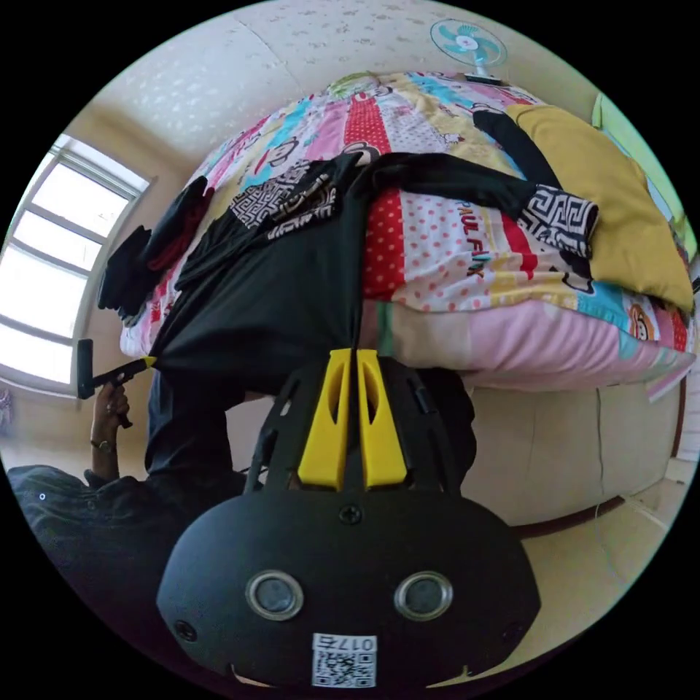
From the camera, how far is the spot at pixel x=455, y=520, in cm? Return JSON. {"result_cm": 4.1}
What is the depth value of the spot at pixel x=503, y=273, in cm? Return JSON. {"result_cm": 16.4}
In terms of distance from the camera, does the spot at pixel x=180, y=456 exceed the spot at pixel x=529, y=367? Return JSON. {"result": true}
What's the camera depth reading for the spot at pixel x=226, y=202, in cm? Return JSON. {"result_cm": 43.1}
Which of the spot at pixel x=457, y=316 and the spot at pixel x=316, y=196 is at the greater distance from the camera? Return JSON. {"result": "spot at pixel x=316, y=196"}
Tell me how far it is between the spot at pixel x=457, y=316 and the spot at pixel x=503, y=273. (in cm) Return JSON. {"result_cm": 7.0}
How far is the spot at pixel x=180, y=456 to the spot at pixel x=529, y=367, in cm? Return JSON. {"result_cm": 61.3}
